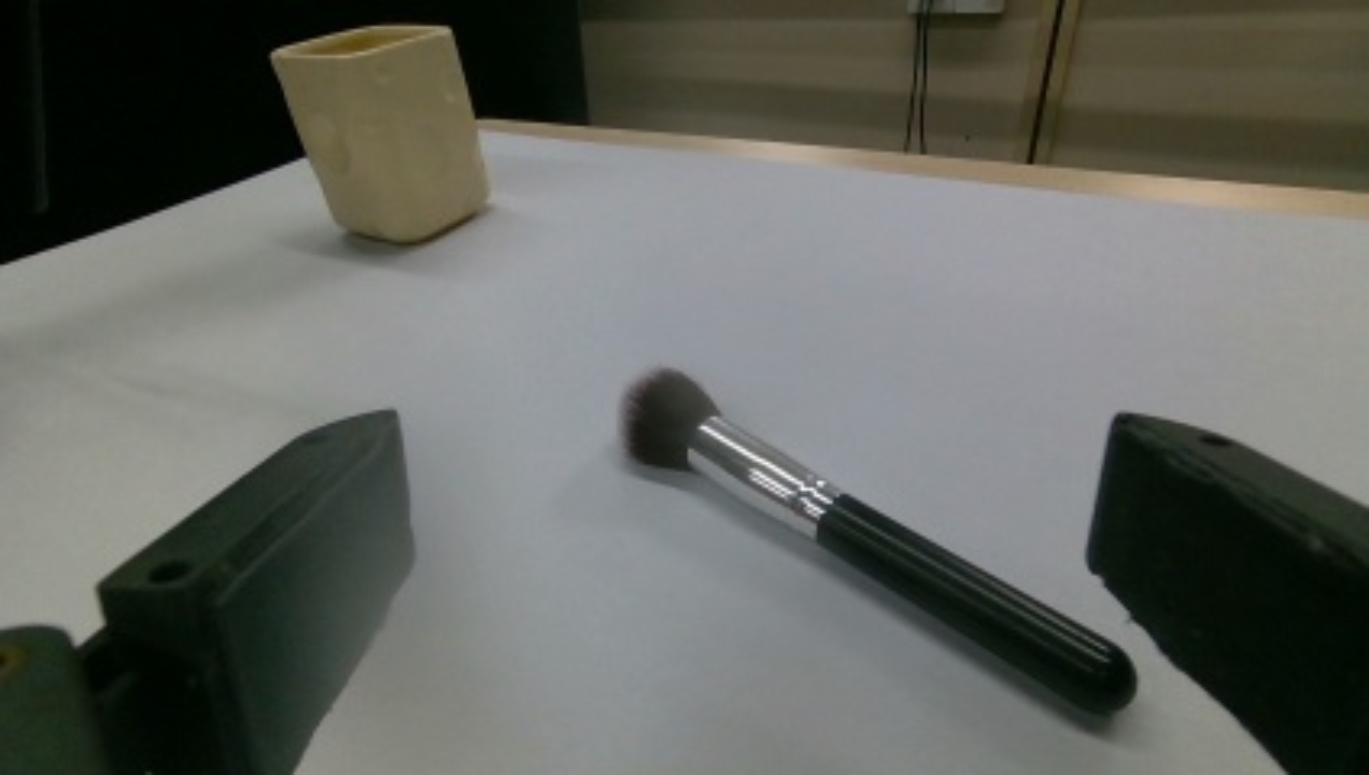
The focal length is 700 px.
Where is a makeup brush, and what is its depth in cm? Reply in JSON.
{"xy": [682, 437], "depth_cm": 22.7}
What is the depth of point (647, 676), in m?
0.18
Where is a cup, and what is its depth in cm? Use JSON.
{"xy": [372, 79], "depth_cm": 36.7}
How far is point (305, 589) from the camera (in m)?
0.07
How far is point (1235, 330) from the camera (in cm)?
27.3
